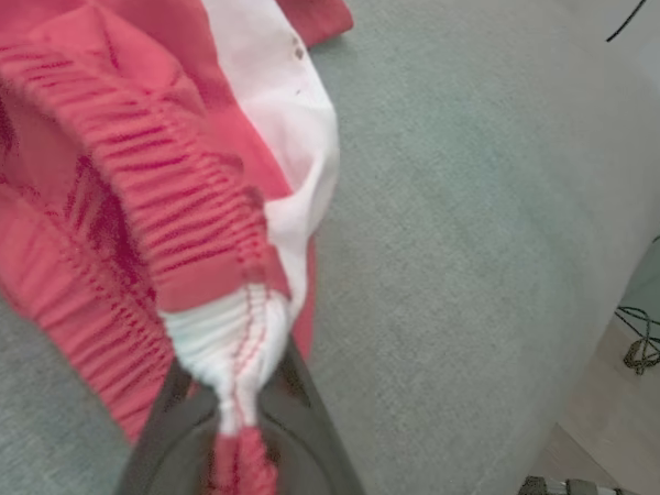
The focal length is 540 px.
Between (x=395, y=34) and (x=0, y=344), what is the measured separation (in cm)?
28.3

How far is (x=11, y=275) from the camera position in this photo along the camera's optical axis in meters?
0.114

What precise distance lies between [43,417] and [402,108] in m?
0.221

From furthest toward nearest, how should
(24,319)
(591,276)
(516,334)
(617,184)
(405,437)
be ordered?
(617,184) > (591,276) > (516,334) > (405,437) > (24,319)

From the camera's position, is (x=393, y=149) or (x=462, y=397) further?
(x=393, y=149)

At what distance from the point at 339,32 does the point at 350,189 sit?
3.76 inches

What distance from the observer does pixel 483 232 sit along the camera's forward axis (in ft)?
0.840

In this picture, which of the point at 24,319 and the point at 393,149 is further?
the point at 393,149

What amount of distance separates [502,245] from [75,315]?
0.652 ft

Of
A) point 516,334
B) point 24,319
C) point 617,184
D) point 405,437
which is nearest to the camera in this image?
point 24,319

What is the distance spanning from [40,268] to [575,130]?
13.56 inches

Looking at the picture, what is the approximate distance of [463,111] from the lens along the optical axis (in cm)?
31.1

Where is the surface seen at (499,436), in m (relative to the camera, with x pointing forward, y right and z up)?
(0.193, 0.058, -0.065)

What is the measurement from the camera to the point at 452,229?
9.62 inches

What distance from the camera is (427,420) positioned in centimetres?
17.8

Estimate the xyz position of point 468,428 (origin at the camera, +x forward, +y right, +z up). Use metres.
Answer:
(0.186, 0.046, -0.061)

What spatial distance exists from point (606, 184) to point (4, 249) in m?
0.333

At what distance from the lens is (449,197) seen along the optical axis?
0.256 meters

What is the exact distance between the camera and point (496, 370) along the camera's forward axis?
21.1cm

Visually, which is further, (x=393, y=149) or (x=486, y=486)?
(x=393, y=149)

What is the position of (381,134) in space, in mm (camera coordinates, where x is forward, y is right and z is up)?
(254, 22, 50)

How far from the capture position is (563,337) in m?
0.242

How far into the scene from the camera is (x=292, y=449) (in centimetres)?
7.2
